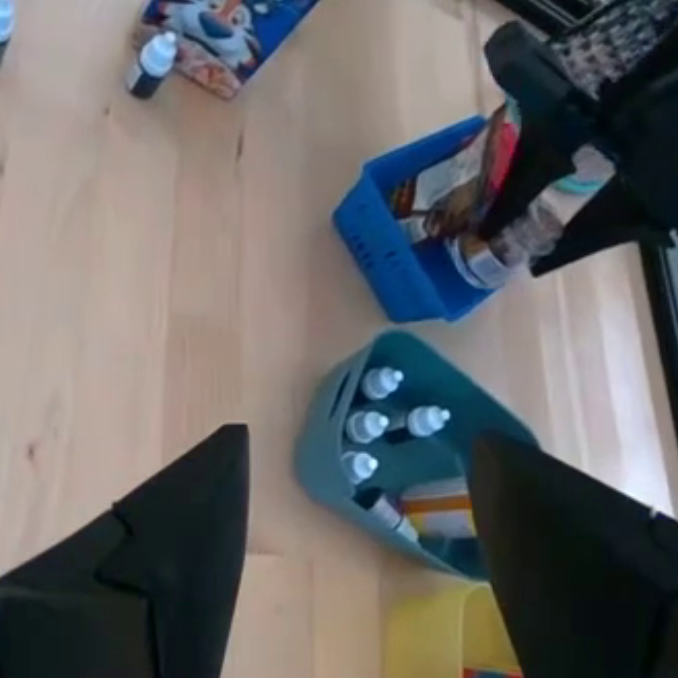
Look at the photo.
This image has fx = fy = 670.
How far laterally do the gripper fingers have to travel to be aligned with the blue basket at pixel (437, 386)? Report lengths in inches. A rough figure will do.
right 3 inches

